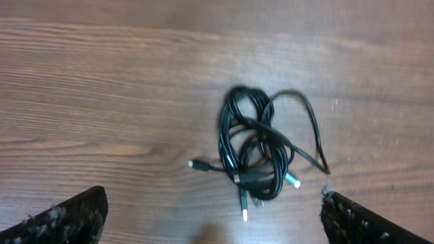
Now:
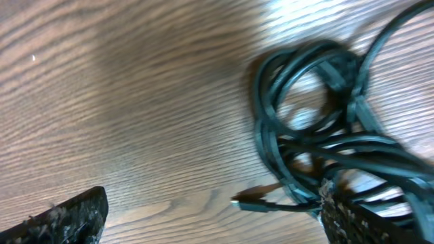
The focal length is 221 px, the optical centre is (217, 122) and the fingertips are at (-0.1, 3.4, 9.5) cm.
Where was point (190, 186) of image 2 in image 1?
[170, 141]
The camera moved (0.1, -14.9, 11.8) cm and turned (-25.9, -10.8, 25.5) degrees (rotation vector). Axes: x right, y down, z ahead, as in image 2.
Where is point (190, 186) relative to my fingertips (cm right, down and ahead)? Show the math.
In image 1: (170, 141)
Lens distortion: small
With the camera's turn undone = (170, 141) rotated by (25.9, 10.8, -25.5) degrees = (201, 51)
Parallax in y = 51 - 186 = -135 px
Pixels from centre = 51 - 122 = -71 px
Depth = (focal length × move down - pixels from centre × move ahead) / parallax = (221 × (-14.9) - (-71) × 11.8) / (-135) = (-3292.9 - (-837.8)) / (-135) = -2455.1 / (-135) = 18.2 cm
Right of the camera = (x - centre x) × depth / focal length = (190 - 217) × 18.2 / 221 = -2.2 cm
Down from the camera = (y - centre y) × depth / focal length = (186 - 122) × 18.2 / 221 = 5.3 cm
Offset = (right, down, depth) - fingertips = (-2.2, 5.3, 18.2) - (-0.1, 3.4, 9.5) = (-2.1, 1.9, 8.7) cm
Between the fingers? no
